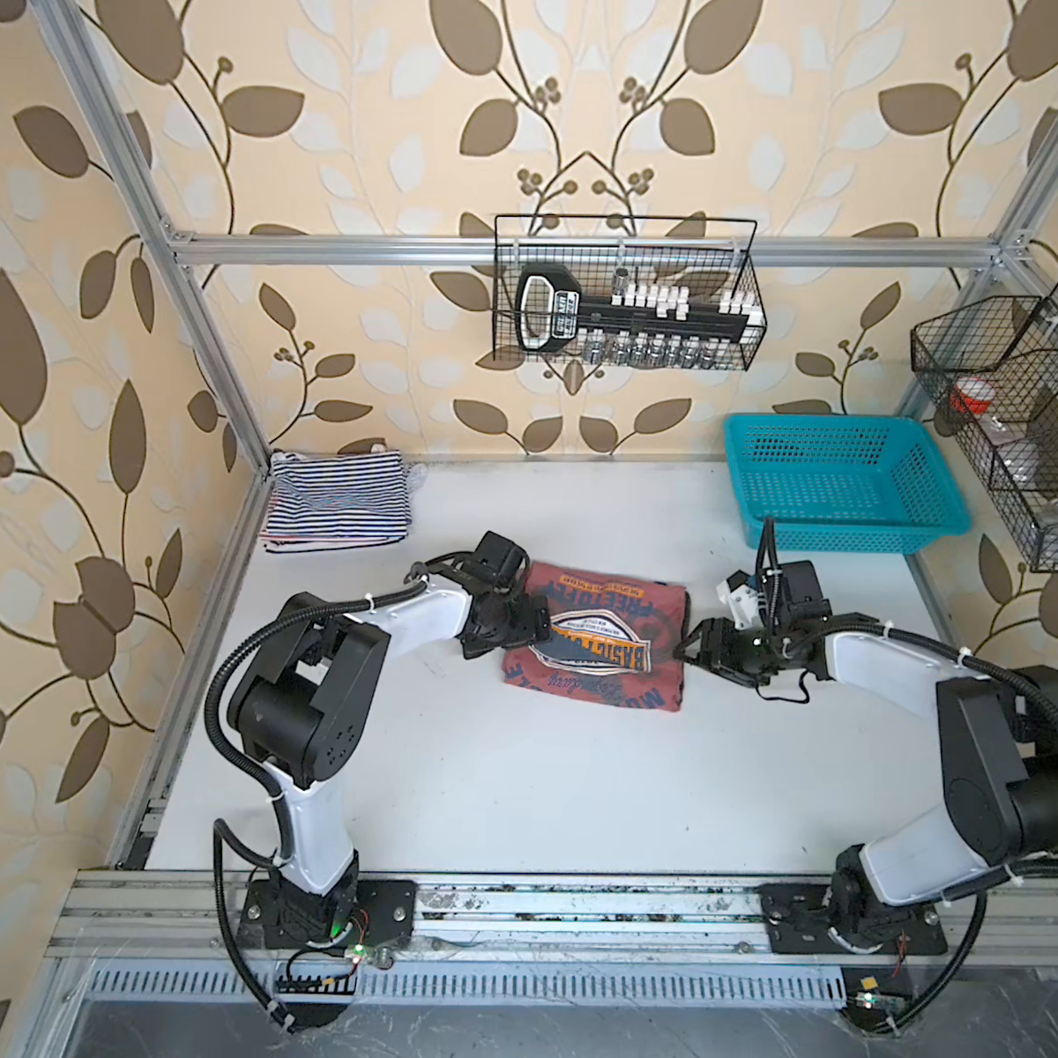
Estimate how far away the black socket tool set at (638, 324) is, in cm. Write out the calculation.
Edges: (635, 367), (641, 282)
Actual span ≈ 11.7 cm
Span in pixels = √((641 − 635)² + (367 − 282)²) = 85 px
Focal length ≈ 650 px
Depth = focal length × actual span ÷ span in pixels = 650 × 11.7 ÷ 85 = 89.5 cm
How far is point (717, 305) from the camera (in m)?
0.836
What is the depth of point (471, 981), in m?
0.720
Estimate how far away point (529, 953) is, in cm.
73.4
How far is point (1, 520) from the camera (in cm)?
66.9
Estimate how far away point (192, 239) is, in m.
0.928
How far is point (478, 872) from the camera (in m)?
0.795
